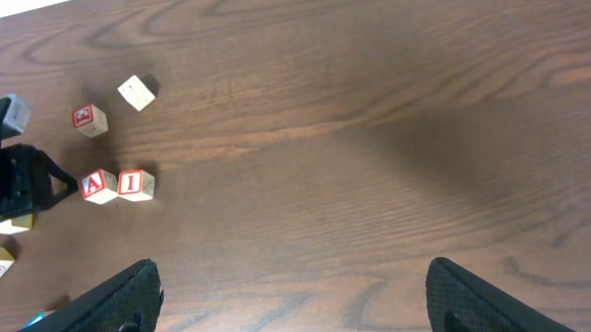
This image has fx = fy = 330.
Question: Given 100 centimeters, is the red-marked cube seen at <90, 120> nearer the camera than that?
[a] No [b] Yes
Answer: b

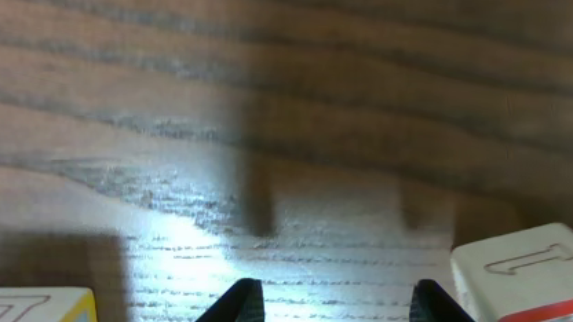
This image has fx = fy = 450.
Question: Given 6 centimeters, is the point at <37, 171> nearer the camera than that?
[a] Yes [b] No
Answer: b

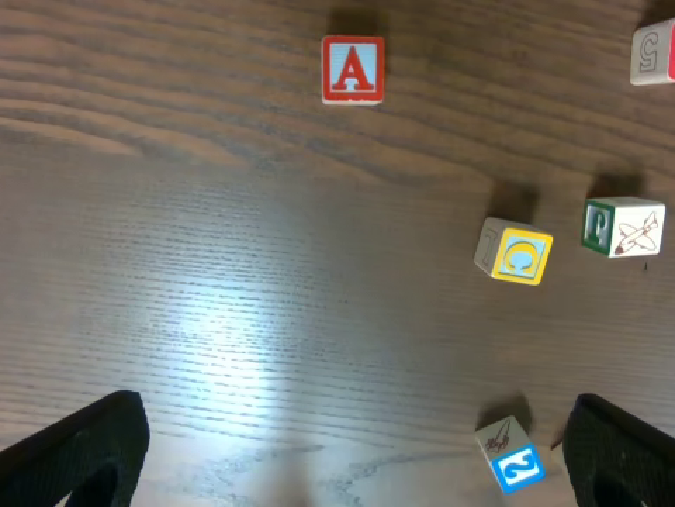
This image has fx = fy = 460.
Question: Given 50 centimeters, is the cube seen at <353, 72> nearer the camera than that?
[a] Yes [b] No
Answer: a

